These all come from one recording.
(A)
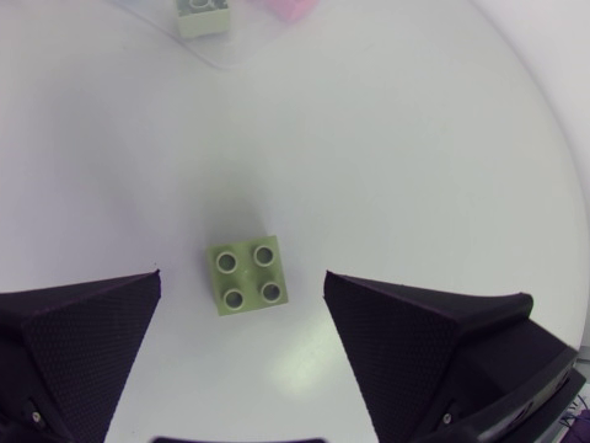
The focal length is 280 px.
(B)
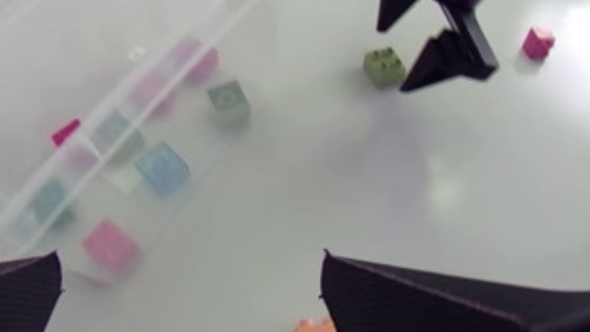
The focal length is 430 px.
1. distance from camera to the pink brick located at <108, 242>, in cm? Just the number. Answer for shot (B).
25.4
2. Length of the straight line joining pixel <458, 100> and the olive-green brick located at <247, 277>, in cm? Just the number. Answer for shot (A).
22.4
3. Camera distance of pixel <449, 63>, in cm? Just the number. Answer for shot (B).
30.3
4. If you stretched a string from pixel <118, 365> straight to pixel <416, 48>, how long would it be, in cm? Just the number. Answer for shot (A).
28.5
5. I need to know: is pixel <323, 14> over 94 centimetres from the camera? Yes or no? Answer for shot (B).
no
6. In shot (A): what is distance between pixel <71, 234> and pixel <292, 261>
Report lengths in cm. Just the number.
12.0
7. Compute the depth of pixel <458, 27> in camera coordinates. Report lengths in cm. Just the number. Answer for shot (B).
30.2
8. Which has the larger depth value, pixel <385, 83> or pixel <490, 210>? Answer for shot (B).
pixel <385, 83>
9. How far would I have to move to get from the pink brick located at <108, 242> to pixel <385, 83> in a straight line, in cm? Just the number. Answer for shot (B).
28.8
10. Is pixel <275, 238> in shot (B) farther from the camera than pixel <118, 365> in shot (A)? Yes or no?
yes
